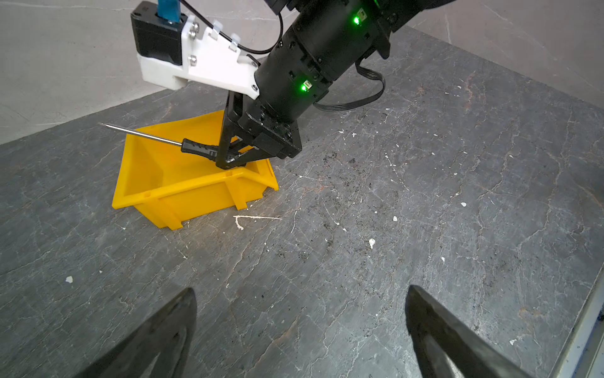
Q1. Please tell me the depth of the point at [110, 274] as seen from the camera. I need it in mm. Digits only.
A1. 259

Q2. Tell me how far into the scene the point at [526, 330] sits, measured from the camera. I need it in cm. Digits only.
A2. 23.3

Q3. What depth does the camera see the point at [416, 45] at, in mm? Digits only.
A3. 622

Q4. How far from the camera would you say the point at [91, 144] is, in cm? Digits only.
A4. 38.0

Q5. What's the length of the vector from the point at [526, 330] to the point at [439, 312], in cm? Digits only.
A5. 27.9

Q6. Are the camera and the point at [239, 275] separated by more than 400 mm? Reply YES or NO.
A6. NO.

